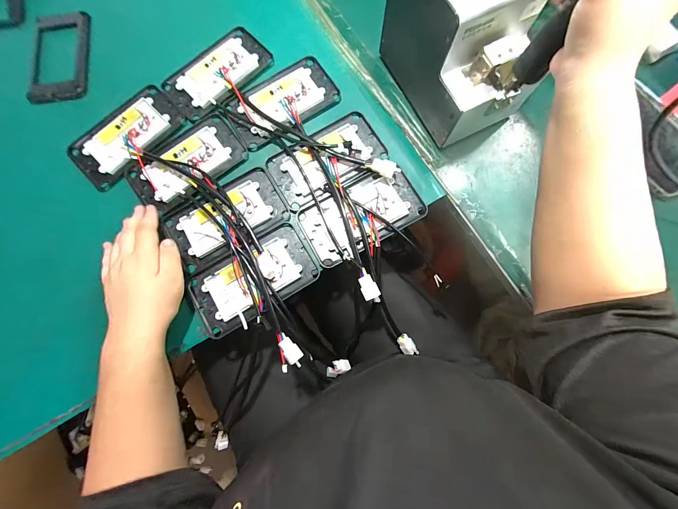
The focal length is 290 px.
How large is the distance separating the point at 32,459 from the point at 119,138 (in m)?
1.001

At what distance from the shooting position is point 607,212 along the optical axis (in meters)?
0.248

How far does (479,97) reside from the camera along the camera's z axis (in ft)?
1.089

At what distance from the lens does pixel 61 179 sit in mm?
503

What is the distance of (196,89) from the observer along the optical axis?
16.52 inches

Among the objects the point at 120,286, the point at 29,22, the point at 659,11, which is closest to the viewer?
the point at 659,11

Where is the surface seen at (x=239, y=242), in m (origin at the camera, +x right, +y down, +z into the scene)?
(-0.125, -0.015, 0.359)

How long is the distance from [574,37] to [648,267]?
0.658ft

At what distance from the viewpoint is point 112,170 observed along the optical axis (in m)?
0.389

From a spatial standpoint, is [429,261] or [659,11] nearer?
[659,11]

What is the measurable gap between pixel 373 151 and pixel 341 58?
16.3 centimetres

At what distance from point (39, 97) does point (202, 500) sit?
1.921 ft

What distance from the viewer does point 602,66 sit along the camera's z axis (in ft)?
0.722

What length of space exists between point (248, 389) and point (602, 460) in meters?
0.388

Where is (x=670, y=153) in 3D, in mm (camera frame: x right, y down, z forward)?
(443, -136, 382)

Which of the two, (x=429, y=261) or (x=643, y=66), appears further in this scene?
(x=429, y=261)

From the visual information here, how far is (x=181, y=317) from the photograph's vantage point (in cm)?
36.7

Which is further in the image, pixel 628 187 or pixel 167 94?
pixel 167 94

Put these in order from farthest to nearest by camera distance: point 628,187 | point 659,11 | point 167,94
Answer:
point 167,94, point 628,187, point 659,11

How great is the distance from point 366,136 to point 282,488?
0.403m

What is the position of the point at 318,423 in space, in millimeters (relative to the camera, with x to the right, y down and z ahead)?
(-20, 164, 279)

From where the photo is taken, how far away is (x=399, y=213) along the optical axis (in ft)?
1.212

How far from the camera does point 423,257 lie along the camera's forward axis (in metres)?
1.058
